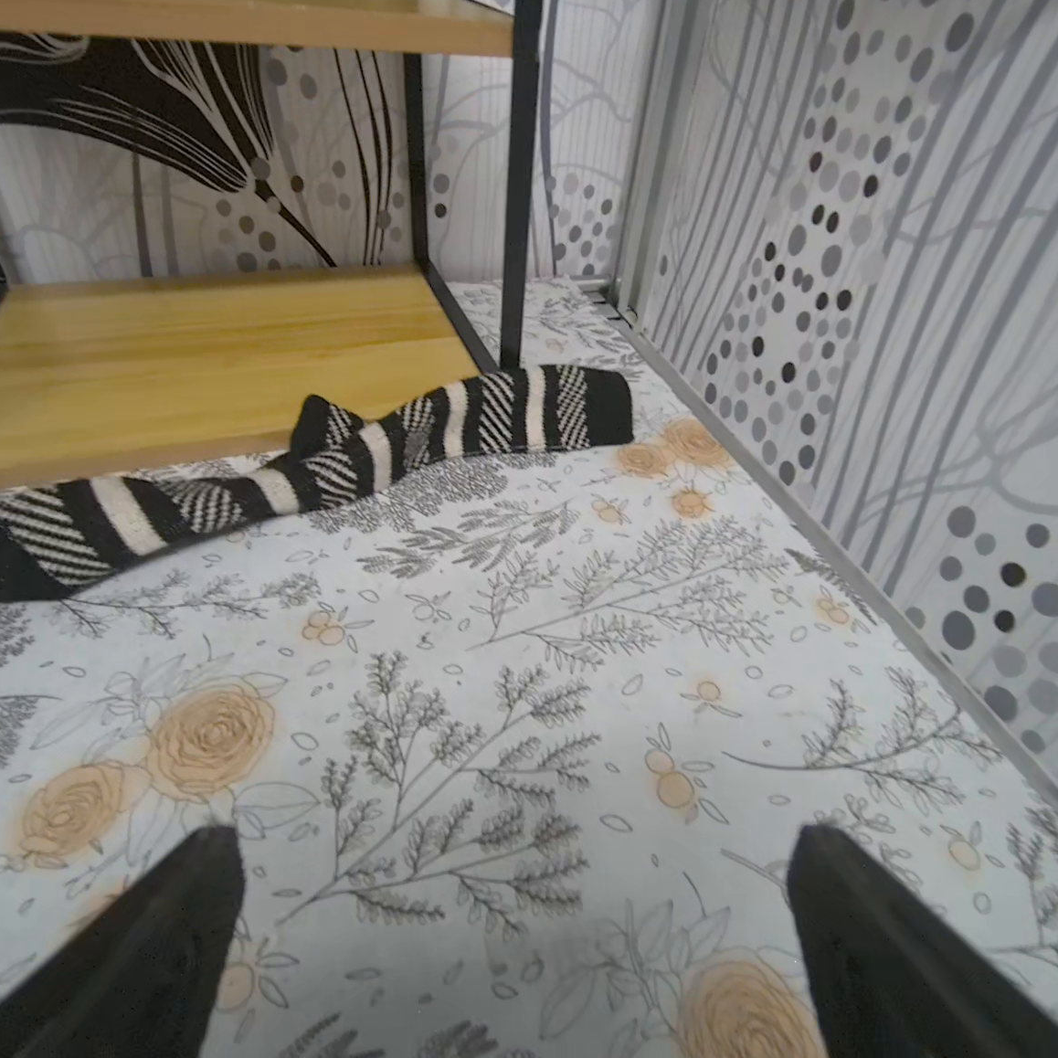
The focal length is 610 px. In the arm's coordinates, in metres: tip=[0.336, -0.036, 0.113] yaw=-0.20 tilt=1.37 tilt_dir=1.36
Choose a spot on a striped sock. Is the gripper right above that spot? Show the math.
Striped sock: pixel (294, 485)
Spot straight below the gripper: (492, 1050)
Gap right in the image ≈ -0.095 m
Gap up in the image ≈ 0.174 m
Image right, in the arm's axes = (cos(yaw), sin(yaw)) = (cos(-0.20), sin(-0.20)) = (0.980, -0.199)
Image up, in the arm's axes = (-sin(yaw), cos(yaw)) = (0.199, 0.980)
Move = gap right · image right + gap up · image up = -0.095 · (0.980, -0.199) + 0.174 · (0.199, 0.980) = (-0.058, 0.189) m
New position = tip + move = (0.336, -0.036) + (-0.058, 0.189) = (0.278, 0.153) m
Distance to move = √((-0.058)² + 0.189²) = 0.198 m
Lined up (within 0.02 m)? 0.198 ≥ 0.02, so no
